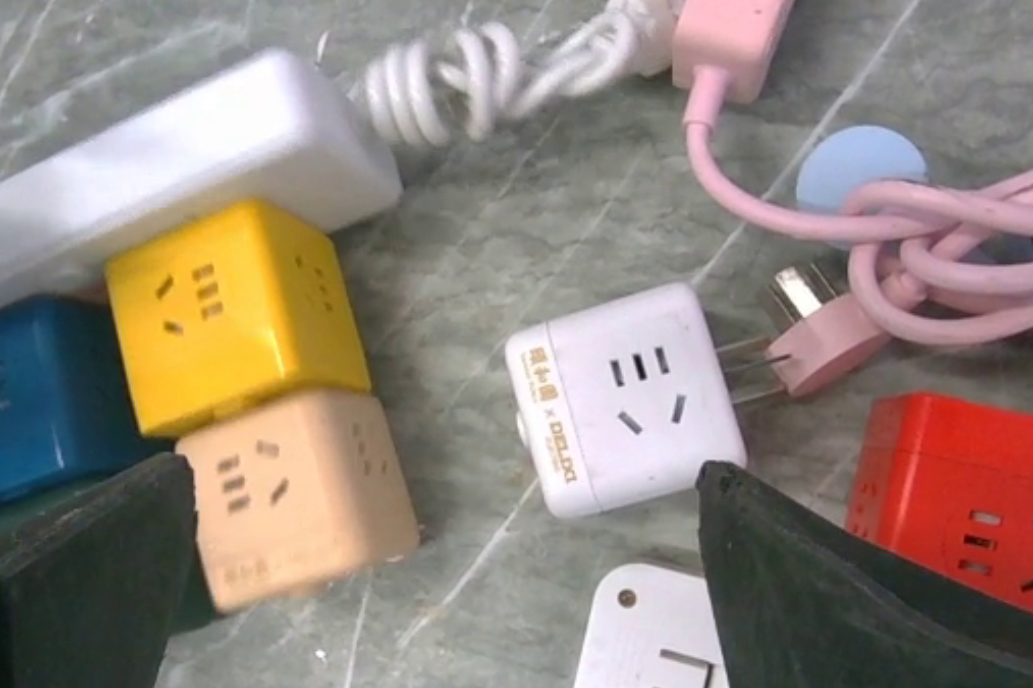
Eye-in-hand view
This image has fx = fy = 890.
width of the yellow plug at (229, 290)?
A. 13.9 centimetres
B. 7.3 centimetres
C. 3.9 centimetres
B
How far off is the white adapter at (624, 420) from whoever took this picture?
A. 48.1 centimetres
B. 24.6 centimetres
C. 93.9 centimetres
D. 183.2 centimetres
B
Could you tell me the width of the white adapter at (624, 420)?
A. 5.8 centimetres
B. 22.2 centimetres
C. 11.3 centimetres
A
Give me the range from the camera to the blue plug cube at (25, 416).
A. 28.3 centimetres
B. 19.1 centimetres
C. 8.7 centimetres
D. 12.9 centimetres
A
